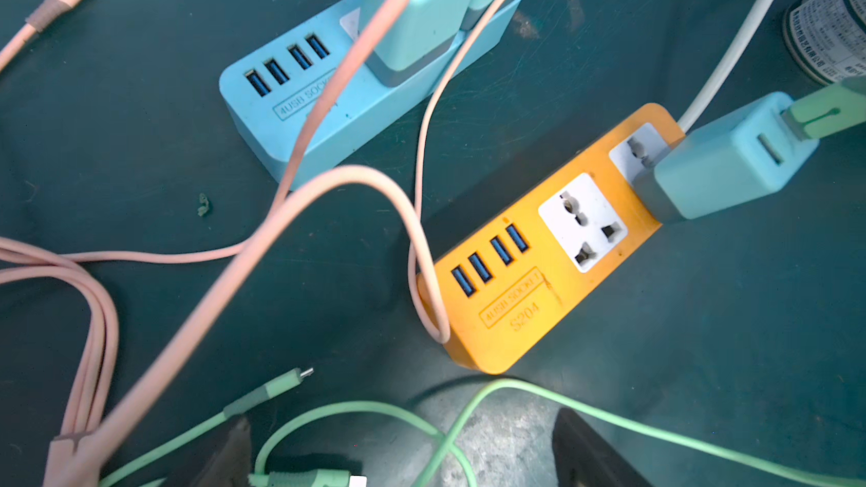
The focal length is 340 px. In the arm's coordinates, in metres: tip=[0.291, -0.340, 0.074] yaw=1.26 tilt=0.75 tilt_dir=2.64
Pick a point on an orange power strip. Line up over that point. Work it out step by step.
Orange power strip: pixel (530, 264)
Spot straight below the gripper: (375, 381)
Offset right in the image ≈ 0.063 m
Offset up in the image ≈ 0.045 m
Image right, in the arm's axes = (cos(yaw), sin(yaw)) = (cos(1.26), sin(1.26)) = (0.306, 0.952)
Image up, in the arm's axes = (-sin(yaw), cos(yaw)) = (-0.952, 0.306)
Move = offset right × image right + offset up × image up = 0.063 × (0.306, 0.952) + 0.045 × (-0.952, 0.306) = (-0.024, 0.074) m
New position = tip + move = (0.291, -0.340) + (-0.024, 0.074) = (0.267, -0.266) m
Distance to move = √((-0.024)² + 0.074²) = 0.078 m
Lined up before moving (within 0.02 m)? 0.078 ≥ 0.02, so no
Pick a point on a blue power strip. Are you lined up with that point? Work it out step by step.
Blue power strip: pixel (274, 84)
Spot straight below the gripper: (375, 381)
Offset right in the image ≈ -0.048 m
Offset up in the image ≈ 0.115 m
Image right, in the arm's axes = (cos(yaw), sin(yaw)) = (cos(1.26), sin(1.26)) = (0.306, 0.952)
Image up, in the arm's axes = (-sin(yaw), cos(yaw)) = (-0.952, 0.306)
Move = offset right × image right + offset up × image up = -0.048 × (0.306, 0.952) + 0.115 × (-0.952, 0.306) = (-0.124, -0.011) m
New position = tip + move = (0.291, -0.340) + (-0.124, -0.011) = (0.167, -0.351) m
Distance to move = √((-0.124)² + (-0.011)²) = 0.124 m
Lined up (within 0.02 m)? 0.124 ≥ 0.02, so no
